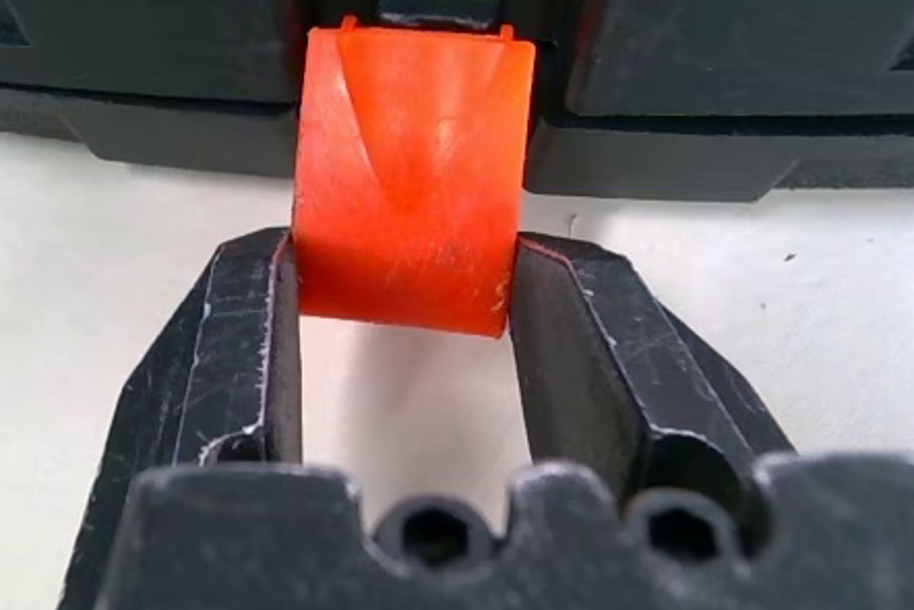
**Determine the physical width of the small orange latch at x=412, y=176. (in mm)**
Looks like 27 mm.

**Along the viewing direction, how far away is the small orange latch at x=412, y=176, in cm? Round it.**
Somewhere near 10 cm.

